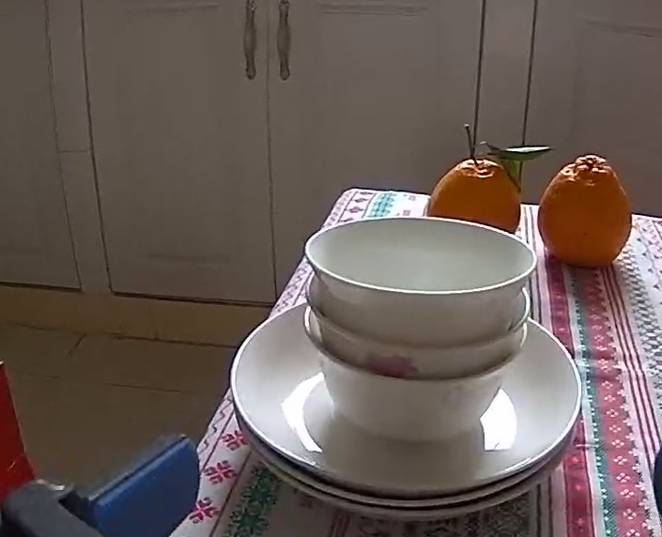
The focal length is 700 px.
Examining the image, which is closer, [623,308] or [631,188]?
[623,308]

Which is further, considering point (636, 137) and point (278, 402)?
point (636, 137)

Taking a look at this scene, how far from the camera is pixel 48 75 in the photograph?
50.16 inches

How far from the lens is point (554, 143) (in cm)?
117.7

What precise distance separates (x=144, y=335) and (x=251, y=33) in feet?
2.28

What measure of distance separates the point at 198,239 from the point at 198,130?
0.735 ft

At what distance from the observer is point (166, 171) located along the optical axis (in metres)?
1.33

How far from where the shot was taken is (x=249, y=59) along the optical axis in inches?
47.42

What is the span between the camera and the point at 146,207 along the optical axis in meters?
1.37

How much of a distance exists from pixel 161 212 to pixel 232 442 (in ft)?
3.46

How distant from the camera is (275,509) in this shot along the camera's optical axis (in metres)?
0.33

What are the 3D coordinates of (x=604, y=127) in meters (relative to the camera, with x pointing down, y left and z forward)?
(-0.252, -0.475, 1.148)

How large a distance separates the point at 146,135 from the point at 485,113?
2.090 ft

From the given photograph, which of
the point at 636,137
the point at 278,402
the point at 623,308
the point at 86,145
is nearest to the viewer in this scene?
the point at 278,402

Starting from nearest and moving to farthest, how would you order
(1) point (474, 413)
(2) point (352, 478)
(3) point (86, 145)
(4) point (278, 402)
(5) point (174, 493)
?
1. (5) point (174, 493)
2. (2) point (352, 478)
3. (1) point (474, 413)
4. (4) point (278, 402)
5. (3) point (86, 145)

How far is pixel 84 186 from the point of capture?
1.37 metres

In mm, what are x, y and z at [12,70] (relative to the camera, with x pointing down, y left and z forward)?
(-395, 656, 1280)

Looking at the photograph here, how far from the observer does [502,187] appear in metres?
0.56

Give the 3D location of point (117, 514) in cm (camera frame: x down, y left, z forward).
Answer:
(4.2, 3.8, 11.2)

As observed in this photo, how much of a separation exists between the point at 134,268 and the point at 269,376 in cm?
113.5

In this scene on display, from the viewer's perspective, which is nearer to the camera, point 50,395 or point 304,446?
point 304,446

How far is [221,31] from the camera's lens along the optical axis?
118.7 cm

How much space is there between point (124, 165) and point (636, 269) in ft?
3.43
